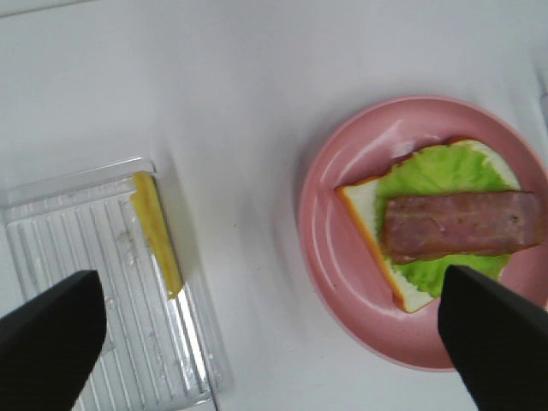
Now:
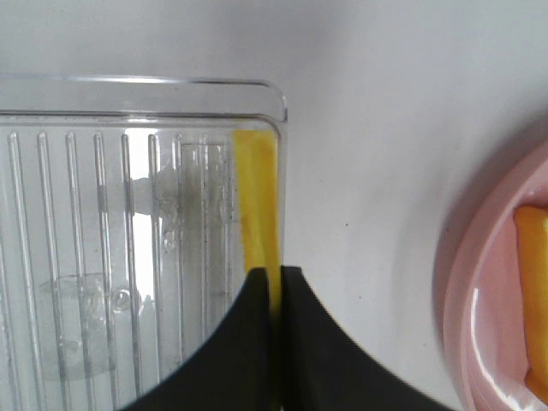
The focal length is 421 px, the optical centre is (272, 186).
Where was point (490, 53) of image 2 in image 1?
[286, 106]
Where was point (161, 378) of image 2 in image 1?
[145, 349]
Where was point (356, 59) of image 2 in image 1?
[209, 131]
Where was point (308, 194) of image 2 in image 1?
[205, 213]
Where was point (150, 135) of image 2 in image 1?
[104, 203]
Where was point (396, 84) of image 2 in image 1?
[236, 138]
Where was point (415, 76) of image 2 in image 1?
[246, 130]
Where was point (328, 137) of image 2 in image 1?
[206, 177]
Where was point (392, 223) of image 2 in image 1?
[262, 216]
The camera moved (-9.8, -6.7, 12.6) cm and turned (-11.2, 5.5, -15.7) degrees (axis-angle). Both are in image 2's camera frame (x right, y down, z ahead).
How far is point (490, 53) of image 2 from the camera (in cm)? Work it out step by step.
Match in image 1: (286, 106)
Lens distortion: small
Corrected for the turn = (286, 106) rotated by (11.2, -5.5, 15.7) degrees = (280, 19)
Disparity in x = 280 − 490 = -210 px
Pixels from centre = 280 − 272 = 8 px
Depth = (focal length × move right − pixels from centre × move ahead) ÷ disparity = (421 × (-9.8) − 8 × 12.6) ÷ (-210) = (-4125.8 − 100.8) ÷ (-210) = -4226.6 ÷ (-210) = 20.1 cm
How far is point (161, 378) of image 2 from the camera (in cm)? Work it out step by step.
Match in image 1: (145, 349)
Lens distortion: small
Corrected for the turn = (145, 349) rotated by (11.2, -5.5, 15.7) degrees = (78, 221)
Disparity in y = 221 − 378 = -157 px
Pixels from centre = 221 − 186 = 35 px
Depth = (focal length × move down − pixels from centre × move ahead) ÷ disparity = (421 × (-6.7) − 35 × 12.6) ÷ (-157) = (-2820.7 − 441) ÷ (-157) = -3261.7 ÷ (-157) = 20.8 cm
